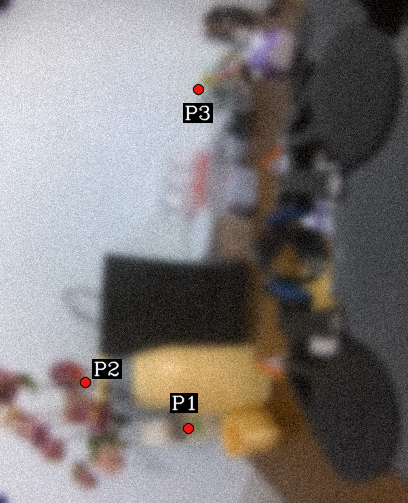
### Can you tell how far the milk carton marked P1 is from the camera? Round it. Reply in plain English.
The distance from the camera to the milk carton marked P1 is 41 cm.

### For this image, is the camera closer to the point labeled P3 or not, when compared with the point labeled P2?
No.

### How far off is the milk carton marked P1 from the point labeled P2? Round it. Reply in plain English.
Going straight from the point labeled P2 to the milk carton marked P1 covers 25 cm.

